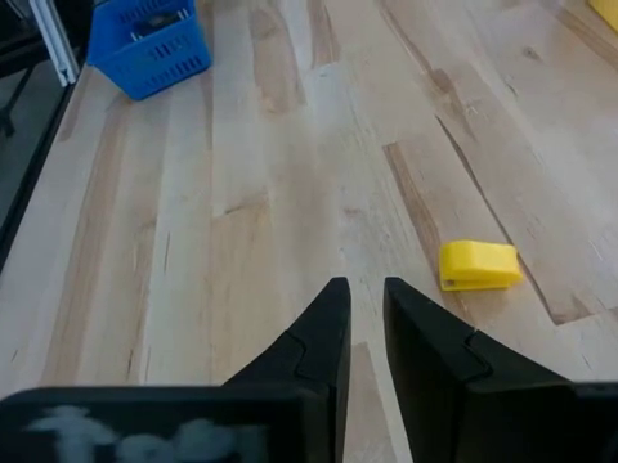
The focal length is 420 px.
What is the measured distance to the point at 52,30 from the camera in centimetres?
53.9

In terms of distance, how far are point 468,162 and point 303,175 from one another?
11.3cm

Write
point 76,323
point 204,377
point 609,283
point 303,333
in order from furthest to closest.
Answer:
point 76,323, point 204,377, point 609,283, point 303,333

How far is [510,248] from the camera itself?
0.658 ft

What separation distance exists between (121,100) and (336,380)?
0.482 m

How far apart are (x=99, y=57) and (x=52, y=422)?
47.5 cm

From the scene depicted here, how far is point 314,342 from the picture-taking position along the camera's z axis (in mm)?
71

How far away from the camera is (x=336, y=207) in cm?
27.3

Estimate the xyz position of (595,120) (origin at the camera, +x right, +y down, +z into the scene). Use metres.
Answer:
(0.177, -0.069, 0.245)

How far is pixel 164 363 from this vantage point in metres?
0.246

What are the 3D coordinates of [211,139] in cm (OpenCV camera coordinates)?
(-8.3, -7.9, 36.5)

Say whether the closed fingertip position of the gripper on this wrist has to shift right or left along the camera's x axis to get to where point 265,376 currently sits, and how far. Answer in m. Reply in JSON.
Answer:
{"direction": "left", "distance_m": 0.024}

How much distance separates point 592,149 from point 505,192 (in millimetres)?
58

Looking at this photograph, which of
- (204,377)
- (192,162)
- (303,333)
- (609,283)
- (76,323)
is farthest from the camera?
(192,162)

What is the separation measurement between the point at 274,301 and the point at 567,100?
0.748ft

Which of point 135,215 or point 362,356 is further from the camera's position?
point 135,215

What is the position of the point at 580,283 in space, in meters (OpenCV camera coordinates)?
(0.131, 0.025, 0.193)

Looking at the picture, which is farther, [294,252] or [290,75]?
[290,75]

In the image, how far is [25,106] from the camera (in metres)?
2.840

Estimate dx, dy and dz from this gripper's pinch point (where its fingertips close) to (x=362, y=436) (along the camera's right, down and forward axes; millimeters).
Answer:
(7, 75, 79)

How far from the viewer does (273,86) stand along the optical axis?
0.384 m

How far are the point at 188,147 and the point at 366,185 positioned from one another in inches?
6.89

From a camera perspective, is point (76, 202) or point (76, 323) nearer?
point (76, 323)

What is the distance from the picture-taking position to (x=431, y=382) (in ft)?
0.233

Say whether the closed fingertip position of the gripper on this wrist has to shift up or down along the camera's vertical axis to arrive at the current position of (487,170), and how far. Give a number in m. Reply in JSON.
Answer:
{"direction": "up", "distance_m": 0.056}

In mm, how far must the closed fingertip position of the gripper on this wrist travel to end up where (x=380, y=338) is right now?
111

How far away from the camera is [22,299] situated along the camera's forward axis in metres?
0.322
